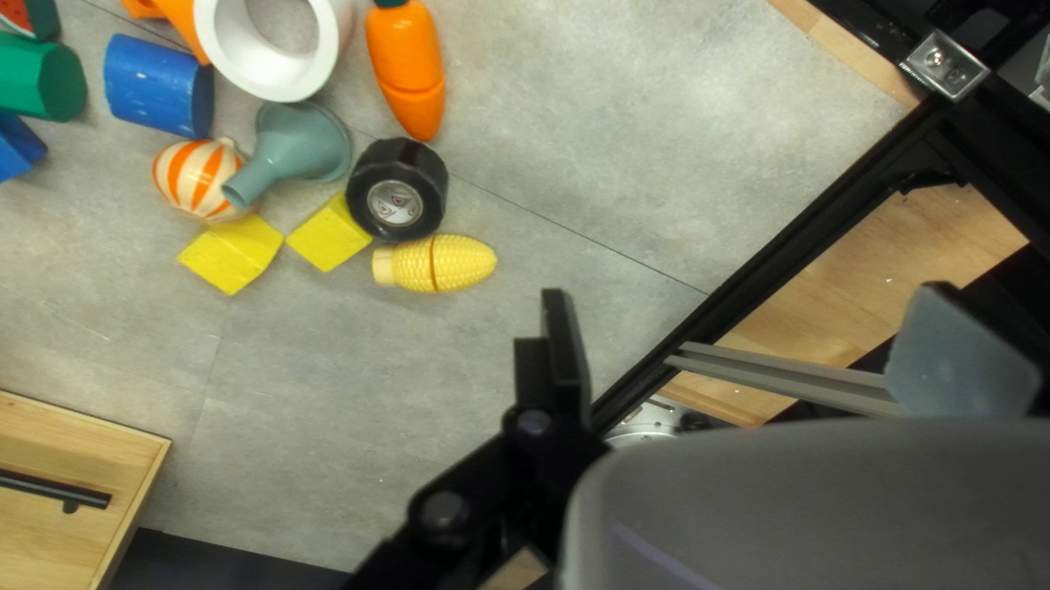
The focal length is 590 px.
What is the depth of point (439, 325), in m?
0.446
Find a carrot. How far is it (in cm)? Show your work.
Location: (407, 71)
Opposite edges: (376, 78), (442, 63)
Size in pixels = √((442 - 376)² + (78 - 63)²) = 68 px
True size ≈ 3.3 cm
Distance from the camera = focal length × true size / size in pixels = 590 × 3.3 / 68 = 28.6 cm
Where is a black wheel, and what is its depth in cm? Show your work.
Location: (397, 190)
Opposite edges: (352, 172), (445, 207)
Size in pixels = √((445 - 352)² + (207 - 172)²) = 99 px
True size ≈ 5.4 cm
Distance from the camera = focal length × true size / size in pixels = 590 × 5.4 / 99 = 32.2 cm
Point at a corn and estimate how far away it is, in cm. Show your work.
Location: (438, 264)
Opposite edges: (371, 265), (497, 261)
Size in pixels = √((497 - 371)² + (265 - 261)²) = 126 px
True size ≈ 7.9 cm
Distance from the camera = focal length × true size / size in pixels = 590 × 7.9 / 126 = 37.0 cm
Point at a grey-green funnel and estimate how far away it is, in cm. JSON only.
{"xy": [293, 149], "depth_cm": 32.0}
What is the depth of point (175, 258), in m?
0.406
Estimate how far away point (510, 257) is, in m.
0.398
